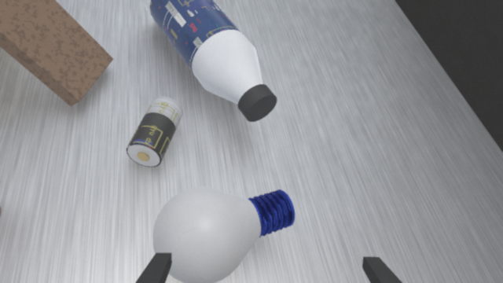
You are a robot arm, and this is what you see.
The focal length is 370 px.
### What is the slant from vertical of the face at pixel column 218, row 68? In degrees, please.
30

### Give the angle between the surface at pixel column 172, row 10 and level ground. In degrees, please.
54

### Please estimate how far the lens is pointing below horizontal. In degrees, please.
49

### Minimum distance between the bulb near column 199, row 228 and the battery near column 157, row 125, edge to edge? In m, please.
0.040

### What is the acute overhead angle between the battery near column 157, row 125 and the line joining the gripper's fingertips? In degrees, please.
79

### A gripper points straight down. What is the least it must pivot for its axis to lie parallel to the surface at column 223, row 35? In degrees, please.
79

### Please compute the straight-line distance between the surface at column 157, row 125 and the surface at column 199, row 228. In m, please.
0.100

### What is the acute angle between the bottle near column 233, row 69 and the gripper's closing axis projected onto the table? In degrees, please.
56

